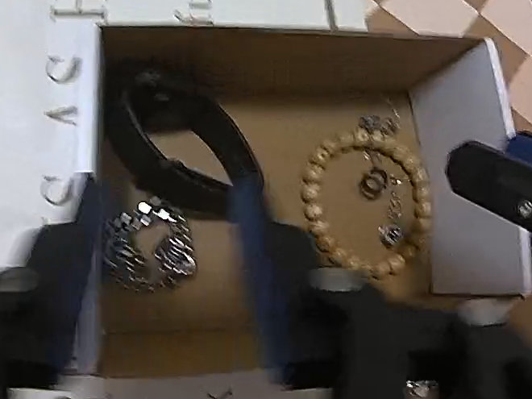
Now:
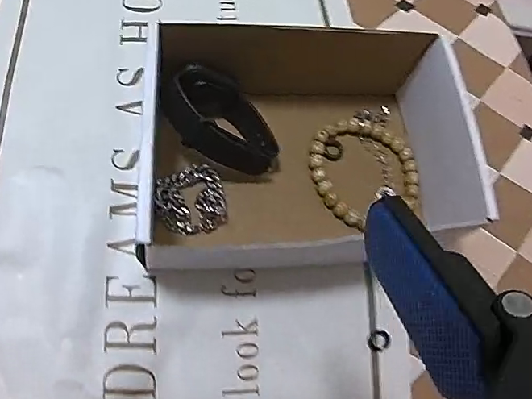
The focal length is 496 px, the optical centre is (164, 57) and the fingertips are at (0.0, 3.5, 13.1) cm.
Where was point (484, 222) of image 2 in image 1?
[520, 295]
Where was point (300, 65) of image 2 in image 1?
[290, 66]
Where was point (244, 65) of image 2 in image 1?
[217, 66]
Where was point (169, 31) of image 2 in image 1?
[115, 33]
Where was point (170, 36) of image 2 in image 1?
[116, 39]
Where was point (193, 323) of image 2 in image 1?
[155, 397]
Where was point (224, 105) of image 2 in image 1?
[190, 117]
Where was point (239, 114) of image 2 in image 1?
[210, 126]
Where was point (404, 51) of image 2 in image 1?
[427, 54]
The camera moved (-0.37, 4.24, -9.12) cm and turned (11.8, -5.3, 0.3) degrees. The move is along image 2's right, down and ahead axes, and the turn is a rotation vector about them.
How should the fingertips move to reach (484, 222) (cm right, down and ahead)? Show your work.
Match in image 1: (520, 295)
Lens distortion: too large to triangulate
Depth by eye ≈ 19.9 cm
Right of the camera ≈ 15.9 cm
Down from the camera ≈ 8.2 cm
Offset = (right, down, depth) - fingertips = (15.9, 8.2, 19.9) - (0.0, 3.5, 13.1) = (15.9, 4.7, 6.8) cm
Would closing now pinch that exact spot? no
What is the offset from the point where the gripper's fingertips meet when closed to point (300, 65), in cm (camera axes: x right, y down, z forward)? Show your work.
Match in image 1: (290, 66)
Lens distortion: small
Corrected for the turn = (290, 66) rotated by (-11.8, 5.3, -0.3) degrees = (345, 171)
Parallax in y = 171 - 65 = 106 px
Pixels from centre = 171 - 57 = 114 px
Depth = (focal length · move down - pixels from centre · move ahead) / parallax = (496 · 4.24 - 114 · (-9.12)) / 106 = (2103.04 - (-1039.68)) / 106 = 3142.72 / 106 = 29.6 cm
Right of the camera ≈ 8.3 cm
Down from the camera ≈ 0.5 cm
Offset = (right, down, depth) - fingertips = (8.3, 0.5, 29.6) - (0.0, 3.5, 13.1) = (8.3, -3.0, 16.5) cm
Would closing now pinch that exact spot? no
